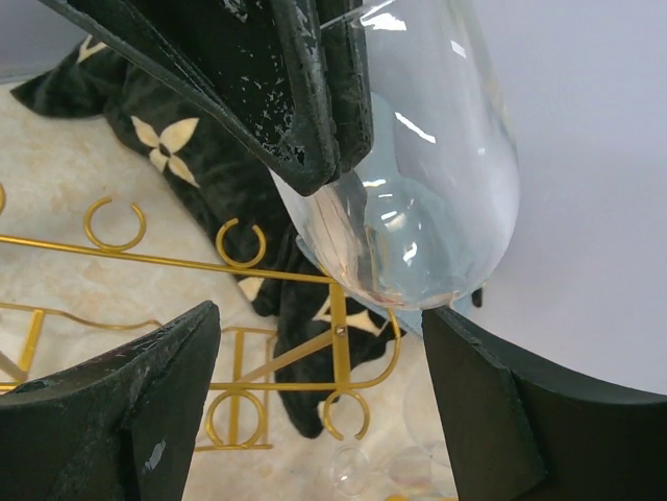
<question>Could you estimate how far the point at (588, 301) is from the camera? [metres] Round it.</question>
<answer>0.61 m.</answer>
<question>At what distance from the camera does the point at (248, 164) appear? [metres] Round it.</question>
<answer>0.55 m.</answer>
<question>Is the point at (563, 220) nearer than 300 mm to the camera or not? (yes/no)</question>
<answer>No.</answer>
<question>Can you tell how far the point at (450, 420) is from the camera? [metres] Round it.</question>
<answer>0.12 m.</answer>
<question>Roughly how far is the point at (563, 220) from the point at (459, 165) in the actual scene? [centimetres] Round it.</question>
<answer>57 cm.</answer>
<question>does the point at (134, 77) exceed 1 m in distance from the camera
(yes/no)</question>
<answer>No.</answer>
